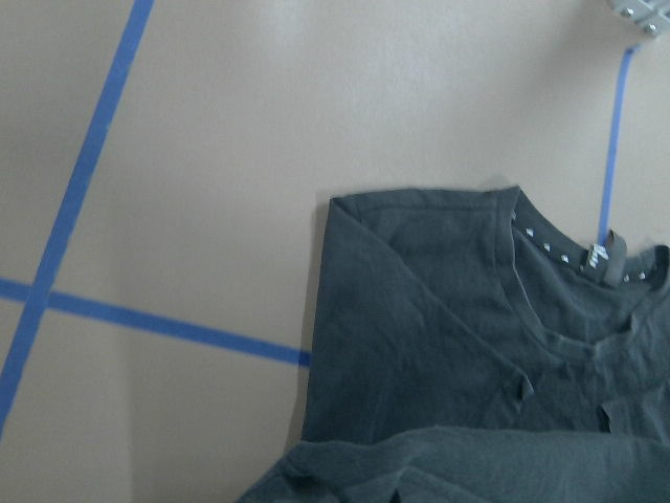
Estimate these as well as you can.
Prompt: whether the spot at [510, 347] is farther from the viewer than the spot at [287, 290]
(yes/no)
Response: yes

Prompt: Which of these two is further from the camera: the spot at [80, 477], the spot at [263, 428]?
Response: the spot at [263, 428]

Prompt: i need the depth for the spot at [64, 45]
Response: 10.8 in

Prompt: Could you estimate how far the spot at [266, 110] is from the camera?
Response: 12.5 in

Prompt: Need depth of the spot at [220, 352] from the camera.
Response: 11.4 in

